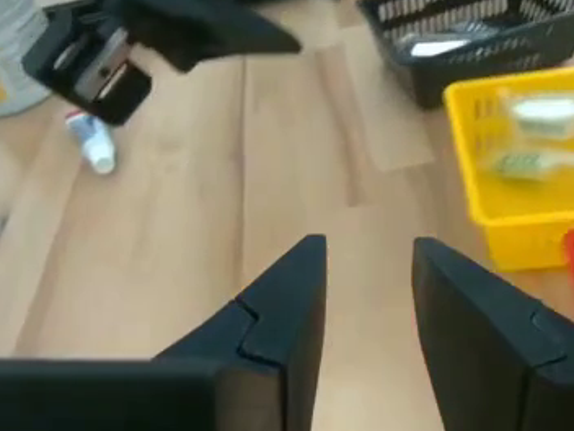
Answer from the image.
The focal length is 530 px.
**Question:** In the camera's view, which way would the white tube at pixel (98, 155) need to slide to line up with the toothbrush at pixel (545, 115): right or left?
A. left
B. right
**Answer:** B. right

**Question:** Suppose I rotate this shot 90° clockwise to make it portrait. Will the white tube at pixel (98, 155) sit lower or higher in the frame than the toothbrush at pixel (545, 115)?
A. higher
B. lower
**Answer:** A. higher

